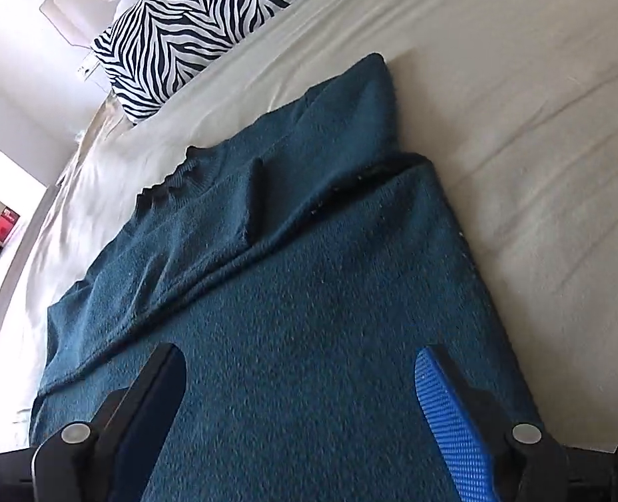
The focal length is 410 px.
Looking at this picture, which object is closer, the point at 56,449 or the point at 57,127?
the point at 56,449

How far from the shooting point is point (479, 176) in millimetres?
219

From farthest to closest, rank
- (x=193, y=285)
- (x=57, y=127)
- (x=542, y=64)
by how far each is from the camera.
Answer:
1. (x=57, y=127)
2. (x=193, y=285)
3. (x=542, y=64)

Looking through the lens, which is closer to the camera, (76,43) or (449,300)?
(449,300)

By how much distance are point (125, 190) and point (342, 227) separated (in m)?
0.509

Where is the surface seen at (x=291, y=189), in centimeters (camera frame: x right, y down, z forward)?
(-1.4, -4.8, 31.7)

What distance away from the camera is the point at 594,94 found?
190 mm

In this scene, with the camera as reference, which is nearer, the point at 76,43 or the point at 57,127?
the point at 76,43

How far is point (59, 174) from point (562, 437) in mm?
2559

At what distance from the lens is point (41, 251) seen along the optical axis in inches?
32.41

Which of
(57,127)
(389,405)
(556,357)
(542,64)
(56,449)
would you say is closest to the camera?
(56,449)

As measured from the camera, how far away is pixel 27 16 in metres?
1.598

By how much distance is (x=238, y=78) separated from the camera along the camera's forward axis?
1.984ft

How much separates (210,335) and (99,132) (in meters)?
1.293

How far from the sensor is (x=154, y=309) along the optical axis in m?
0.337

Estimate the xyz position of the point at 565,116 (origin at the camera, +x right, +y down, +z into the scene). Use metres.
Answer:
(0.150, -0.077, 0.198)

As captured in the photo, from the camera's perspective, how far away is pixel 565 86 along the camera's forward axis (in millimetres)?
207

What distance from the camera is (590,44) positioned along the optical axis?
0.680ft

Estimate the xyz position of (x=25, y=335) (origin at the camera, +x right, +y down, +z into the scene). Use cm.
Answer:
(-51.0, 15.5, 60.5)

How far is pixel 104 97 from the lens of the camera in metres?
2.046

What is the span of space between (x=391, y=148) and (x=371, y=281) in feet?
0.295

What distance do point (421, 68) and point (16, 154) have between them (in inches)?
93.54

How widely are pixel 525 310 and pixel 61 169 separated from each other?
255.5 cm
